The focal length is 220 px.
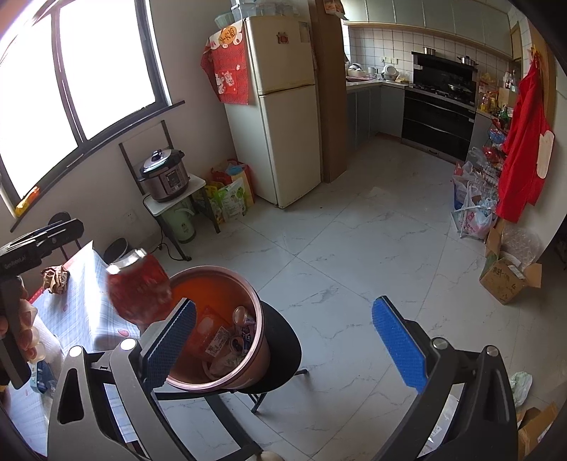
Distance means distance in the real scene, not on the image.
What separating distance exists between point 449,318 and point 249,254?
1.30 metres

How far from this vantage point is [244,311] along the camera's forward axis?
19.37 inches

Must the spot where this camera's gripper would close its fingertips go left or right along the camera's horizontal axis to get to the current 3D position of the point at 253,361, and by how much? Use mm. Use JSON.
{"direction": "left", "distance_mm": 47}

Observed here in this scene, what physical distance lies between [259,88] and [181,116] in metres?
0.67

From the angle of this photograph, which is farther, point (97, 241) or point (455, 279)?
point (97, 241)

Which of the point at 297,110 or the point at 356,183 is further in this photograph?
the point at 356,183

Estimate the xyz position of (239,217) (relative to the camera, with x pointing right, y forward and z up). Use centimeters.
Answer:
(-33.0, 167.7, 14.0)

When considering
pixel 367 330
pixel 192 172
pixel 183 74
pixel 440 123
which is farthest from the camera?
pixel 440 123

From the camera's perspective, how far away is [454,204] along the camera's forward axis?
1430 mm

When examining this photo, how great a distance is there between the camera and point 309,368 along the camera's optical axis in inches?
34.12

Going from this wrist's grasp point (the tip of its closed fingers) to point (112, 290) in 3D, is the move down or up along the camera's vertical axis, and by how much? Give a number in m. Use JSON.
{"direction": "down", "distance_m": 0.037}

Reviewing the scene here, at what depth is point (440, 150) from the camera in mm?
2018

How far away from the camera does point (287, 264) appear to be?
51.80 inches

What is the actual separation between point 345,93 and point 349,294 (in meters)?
1.53

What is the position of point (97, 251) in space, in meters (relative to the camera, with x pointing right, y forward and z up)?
(-1.401, 1.214, -0.116)

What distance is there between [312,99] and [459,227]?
1.46 metres

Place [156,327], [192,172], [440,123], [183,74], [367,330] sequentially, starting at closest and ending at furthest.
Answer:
[156,327], [367,330], [183,74], [192,172], [440,123]

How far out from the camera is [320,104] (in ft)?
4.54

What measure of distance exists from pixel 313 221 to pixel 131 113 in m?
1.60

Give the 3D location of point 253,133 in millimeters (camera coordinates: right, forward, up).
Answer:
(-189, 1325, 679)

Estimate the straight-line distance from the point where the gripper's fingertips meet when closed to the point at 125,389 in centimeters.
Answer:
10.1

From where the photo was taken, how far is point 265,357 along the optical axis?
0.43 metres

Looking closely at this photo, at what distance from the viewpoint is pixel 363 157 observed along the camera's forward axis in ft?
7.08

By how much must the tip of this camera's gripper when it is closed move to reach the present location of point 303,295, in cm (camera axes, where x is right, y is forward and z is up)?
(11.3, 102.0, -28.8)

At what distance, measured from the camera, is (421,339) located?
0.07m

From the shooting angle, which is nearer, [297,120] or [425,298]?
[425,298]

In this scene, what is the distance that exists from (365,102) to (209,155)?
71.91 inches
